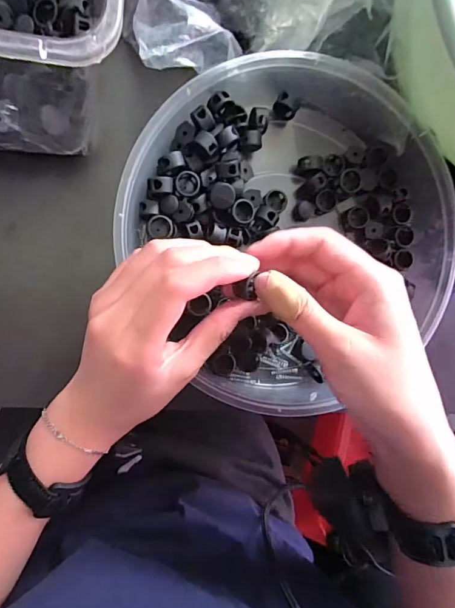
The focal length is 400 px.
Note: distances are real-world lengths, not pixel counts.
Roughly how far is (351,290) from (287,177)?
0.448 feet

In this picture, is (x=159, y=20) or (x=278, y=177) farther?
(x=278, y=177)

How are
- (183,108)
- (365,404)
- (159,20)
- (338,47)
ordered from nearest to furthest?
(365,404)
(159,20)
(183,108)
(338,47)

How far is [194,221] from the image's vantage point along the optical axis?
28.0 cm

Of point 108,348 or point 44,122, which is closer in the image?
point 108,348

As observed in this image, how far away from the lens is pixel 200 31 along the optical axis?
242 millimetres

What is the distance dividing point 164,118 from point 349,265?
0.147m

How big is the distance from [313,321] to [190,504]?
233 mm

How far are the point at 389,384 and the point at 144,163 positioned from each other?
19.2cm

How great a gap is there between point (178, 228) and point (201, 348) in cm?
9.4

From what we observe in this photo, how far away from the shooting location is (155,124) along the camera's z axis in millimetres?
257

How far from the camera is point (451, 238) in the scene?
314 mm

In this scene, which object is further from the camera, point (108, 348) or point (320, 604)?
point (320, 604)

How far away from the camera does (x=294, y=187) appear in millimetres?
324

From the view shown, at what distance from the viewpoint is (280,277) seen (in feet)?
0.728

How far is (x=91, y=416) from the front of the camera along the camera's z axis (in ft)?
0.761

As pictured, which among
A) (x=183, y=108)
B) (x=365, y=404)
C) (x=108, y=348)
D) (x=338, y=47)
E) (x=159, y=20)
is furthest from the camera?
(x=338, y=47)

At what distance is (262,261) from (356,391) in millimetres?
84

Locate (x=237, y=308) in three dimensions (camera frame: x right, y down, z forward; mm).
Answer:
(4, 3, 227)

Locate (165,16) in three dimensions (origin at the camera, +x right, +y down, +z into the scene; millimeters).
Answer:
(-37, -163, 241)

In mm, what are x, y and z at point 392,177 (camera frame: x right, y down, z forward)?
(121, -93, 333)

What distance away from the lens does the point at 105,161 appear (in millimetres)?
289

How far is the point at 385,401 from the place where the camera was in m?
0.203
